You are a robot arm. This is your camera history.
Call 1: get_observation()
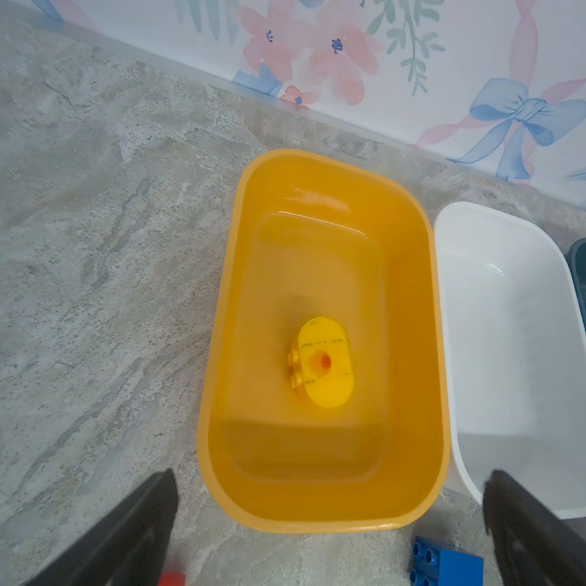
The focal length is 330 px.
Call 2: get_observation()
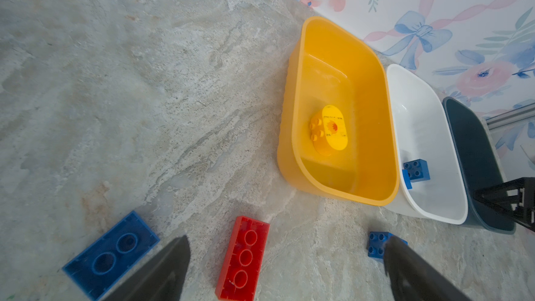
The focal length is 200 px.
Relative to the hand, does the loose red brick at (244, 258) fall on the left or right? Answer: left
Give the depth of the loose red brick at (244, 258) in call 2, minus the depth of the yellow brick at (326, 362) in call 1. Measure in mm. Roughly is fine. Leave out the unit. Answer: -51
